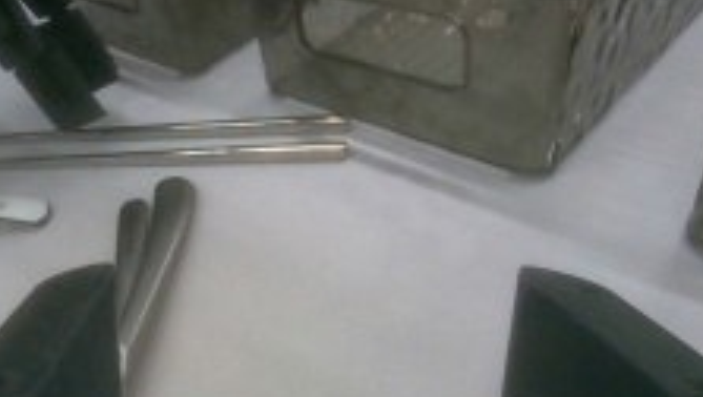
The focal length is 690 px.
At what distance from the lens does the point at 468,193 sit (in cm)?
28.2

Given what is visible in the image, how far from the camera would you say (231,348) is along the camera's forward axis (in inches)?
9.00

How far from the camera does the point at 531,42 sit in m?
0.25

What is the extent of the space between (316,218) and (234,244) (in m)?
0.04

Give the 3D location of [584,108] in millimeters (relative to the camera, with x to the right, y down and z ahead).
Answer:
(89, -34, 286)

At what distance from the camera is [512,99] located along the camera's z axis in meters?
0.27

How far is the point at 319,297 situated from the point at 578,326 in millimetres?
162

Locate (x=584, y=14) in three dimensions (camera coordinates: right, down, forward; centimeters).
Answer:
(7.6, -6.1, 24.8)

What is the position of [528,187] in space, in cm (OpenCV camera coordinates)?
(6.8, -0.4, 28.3)

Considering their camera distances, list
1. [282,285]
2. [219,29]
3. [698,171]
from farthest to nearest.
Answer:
[219,29]
[698,171]
[282,285]

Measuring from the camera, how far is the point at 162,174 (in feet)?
1.02

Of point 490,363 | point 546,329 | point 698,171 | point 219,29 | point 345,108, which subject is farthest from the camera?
point 219,29

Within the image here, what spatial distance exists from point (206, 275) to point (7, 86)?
221 mm

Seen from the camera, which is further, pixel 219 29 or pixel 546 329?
pixel 219 29

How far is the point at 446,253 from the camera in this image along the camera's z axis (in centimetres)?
25.7

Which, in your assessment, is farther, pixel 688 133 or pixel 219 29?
pixel 219 29

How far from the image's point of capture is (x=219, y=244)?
270mm

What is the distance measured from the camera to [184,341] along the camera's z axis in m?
0.23

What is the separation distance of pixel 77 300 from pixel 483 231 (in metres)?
0.20

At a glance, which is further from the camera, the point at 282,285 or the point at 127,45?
the point at 127,45

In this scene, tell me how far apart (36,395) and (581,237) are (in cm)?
22.5

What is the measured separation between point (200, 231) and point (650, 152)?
18.3 centimetres

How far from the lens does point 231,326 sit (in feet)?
0.78
